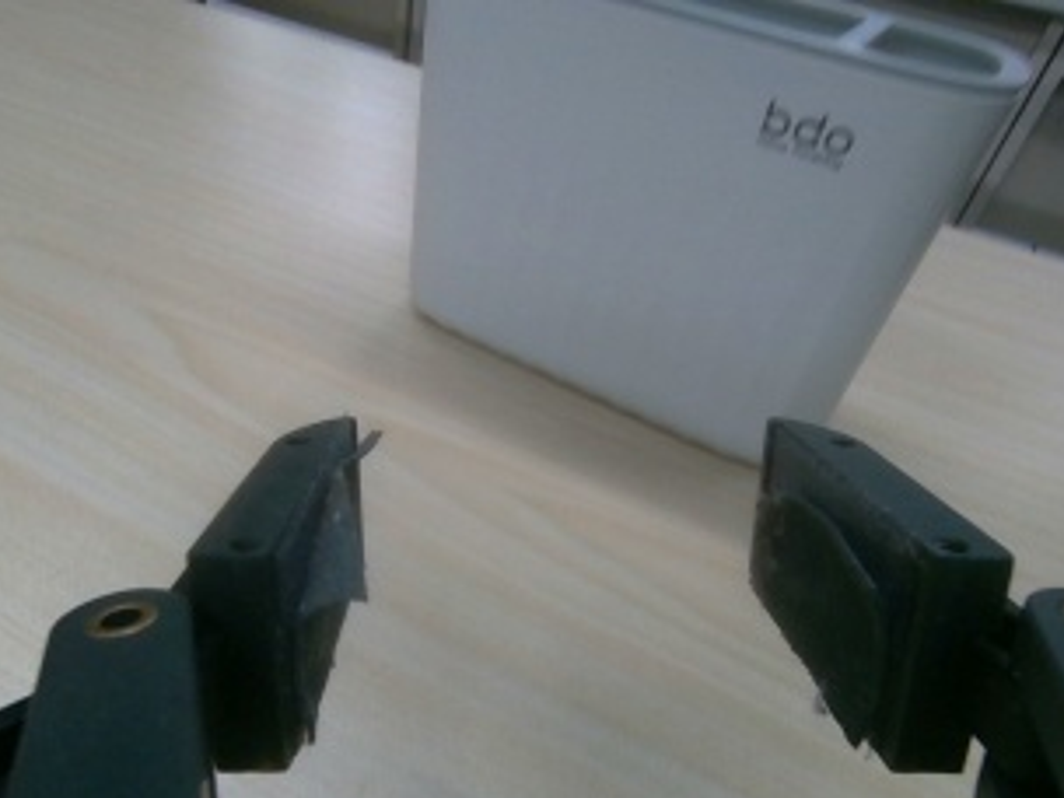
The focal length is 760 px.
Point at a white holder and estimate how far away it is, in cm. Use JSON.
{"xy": [694, 211], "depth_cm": 19.6}
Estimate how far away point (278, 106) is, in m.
0.423
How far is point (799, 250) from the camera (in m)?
0.186
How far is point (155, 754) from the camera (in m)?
0.051
